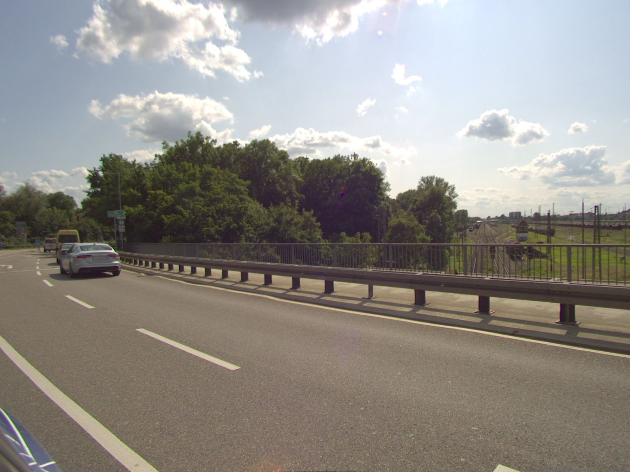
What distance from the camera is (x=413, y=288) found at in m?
7.69

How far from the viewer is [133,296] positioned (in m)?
11.0

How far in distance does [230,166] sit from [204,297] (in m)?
55.2

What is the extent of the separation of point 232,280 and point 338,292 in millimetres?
4903

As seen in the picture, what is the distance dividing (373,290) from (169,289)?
682cm

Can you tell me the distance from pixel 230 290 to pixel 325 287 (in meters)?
2.92

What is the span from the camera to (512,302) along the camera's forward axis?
754 centimetres

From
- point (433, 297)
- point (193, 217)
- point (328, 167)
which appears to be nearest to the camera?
point (433, 297)

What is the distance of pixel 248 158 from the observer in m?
61.8

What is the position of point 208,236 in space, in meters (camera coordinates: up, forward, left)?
(-0.10, 36.79, 9.86)

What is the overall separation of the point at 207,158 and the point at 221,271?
47.8 metres

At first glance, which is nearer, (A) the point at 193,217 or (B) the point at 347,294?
(B) the point at 347,294

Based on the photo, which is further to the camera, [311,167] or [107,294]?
[311,167]

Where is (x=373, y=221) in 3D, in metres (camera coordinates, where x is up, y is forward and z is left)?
(2.25, 63.42, -9.48)

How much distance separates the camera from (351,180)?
64478 millimetres

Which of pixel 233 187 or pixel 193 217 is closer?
pixel 193 217

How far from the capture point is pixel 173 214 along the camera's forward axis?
41.5 metres

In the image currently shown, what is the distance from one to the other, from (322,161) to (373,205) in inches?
642

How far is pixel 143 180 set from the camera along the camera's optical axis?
4410 centimetres

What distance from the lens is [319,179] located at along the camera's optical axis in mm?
71619

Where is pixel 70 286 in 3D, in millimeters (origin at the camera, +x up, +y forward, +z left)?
(-1705, 13883, 8465)

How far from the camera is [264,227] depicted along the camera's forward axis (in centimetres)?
4509

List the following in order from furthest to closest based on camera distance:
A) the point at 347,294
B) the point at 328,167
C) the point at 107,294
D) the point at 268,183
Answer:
the point at 328,167 > the point at 268,183 > the point at 107,294 > the point at 347,294
